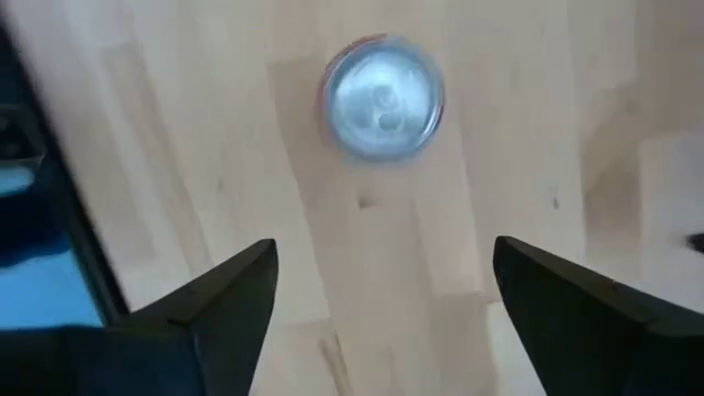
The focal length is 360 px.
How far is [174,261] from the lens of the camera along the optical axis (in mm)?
322

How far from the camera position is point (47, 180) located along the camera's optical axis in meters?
0.299

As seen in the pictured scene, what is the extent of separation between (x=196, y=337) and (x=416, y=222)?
0.858 ft

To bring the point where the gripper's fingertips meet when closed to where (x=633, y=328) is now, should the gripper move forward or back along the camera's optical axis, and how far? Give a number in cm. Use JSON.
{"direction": "back", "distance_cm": 4.9}

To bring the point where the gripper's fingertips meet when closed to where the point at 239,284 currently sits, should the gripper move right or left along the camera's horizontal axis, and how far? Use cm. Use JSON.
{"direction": "left", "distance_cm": 3.5}

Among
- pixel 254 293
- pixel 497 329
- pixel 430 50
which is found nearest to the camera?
pixel 254 293

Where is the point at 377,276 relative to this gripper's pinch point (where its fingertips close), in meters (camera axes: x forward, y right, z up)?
(0.213, 0.013, -0.052)

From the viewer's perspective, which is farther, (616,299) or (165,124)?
(165,124)

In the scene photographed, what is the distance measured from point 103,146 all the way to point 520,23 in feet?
1.145

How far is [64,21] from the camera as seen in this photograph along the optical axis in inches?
10.84

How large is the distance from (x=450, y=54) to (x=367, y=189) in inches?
4.89

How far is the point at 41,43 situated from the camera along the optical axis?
28.0cm

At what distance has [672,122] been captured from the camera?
0.284 meters

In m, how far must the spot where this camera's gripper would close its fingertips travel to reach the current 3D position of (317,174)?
0.199

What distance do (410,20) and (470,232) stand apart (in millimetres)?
179

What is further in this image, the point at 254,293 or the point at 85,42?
the point at 85,42

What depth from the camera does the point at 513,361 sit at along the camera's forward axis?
0.340 m

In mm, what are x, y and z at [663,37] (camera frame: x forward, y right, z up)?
(270, 237, 122)

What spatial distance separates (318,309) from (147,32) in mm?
270

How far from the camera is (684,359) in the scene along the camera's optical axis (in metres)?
0.052

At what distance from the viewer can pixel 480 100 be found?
0.283 m

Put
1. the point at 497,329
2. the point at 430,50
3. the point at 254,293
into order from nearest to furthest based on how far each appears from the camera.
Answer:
the point at 254,293
the point at 430,50
the point at 497,329

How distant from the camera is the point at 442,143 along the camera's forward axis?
0.292m

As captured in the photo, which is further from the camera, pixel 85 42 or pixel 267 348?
pixel 267 348

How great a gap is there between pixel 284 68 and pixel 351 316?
0.732 feet

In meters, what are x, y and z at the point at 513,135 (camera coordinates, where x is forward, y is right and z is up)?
(0.289, 0.131, 0.050)

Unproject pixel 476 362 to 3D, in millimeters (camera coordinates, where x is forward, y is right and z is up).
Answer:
(341, 120, -157)
